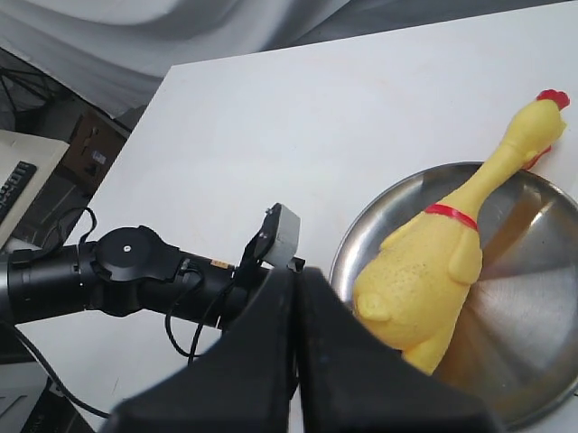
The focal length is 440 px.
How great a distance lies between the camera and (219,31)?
4.495 ft

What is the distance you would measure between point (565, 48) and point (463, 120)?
0.428 ft

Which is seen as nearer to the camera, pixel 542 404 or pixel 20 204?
pixel 542 404

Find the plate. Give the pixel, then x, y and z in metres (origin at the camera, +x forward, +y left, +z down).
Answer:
(533, 326), at (0.386, -0.210, 0.109)

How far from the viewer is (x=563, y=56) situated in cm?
50.2

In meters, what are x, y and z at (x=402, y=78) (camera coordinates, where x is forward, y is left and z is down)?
(0.638, -0.163, -0.172)

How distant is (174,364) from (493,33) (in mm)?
612

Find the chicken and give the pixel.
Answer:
[433, 271]

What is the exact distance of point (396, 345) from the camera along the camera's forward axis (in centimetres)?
33.5

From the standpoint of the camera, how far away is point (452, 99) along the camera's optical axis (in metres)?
0.565

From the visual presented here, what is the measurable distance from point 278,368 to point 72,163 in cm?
276.6

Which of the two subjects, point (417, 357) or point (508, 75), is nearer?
point (417, 357)

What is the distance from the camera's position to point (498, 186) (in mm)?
419

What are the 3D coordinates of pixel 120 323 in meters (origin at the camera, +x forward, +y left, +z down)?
(0.739, 0.277, 0.205)

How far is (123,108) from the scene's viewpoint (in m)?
2.295

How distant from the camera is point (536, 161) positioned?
0.451m

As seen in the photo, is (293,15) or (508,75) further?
(293,15)

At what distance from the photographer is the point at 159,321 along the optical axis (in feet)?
2.246

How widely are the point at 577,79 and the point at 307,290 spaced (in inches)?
19.93
